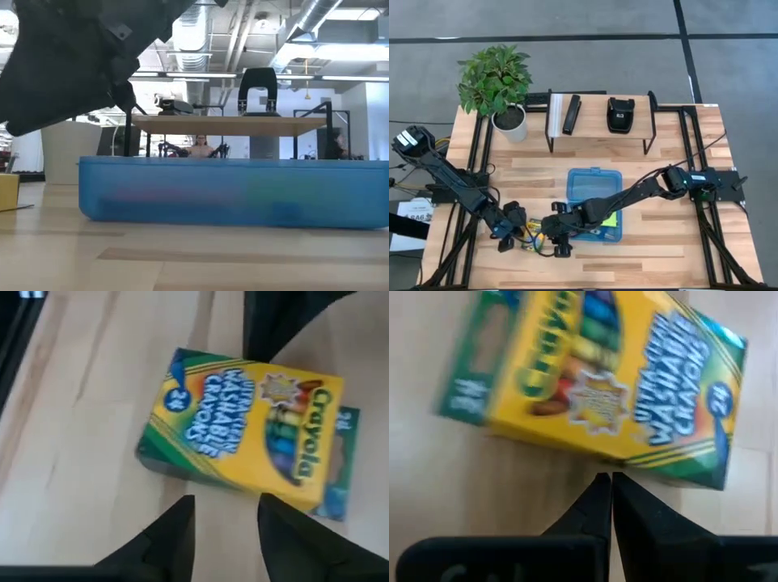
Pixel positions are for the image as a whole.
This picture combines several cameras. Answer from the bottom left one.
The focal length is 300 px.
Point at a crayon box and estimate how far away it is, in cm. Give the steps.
Location: (247, 428)
Endpoints: (152, 411), (332, 446)
Size in the image = sqrt((332 - 152)**2 + (446 - 411)**2) = 183 px
Actual size ~ 9.4 cm
Depth = focal length * actual size / size in the image = 300 * 9.4 / 183 = 15.4 cm
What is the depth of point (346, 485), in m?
0.163
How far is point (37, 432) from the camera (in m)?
0.204
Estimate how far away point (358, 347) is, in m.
0.198
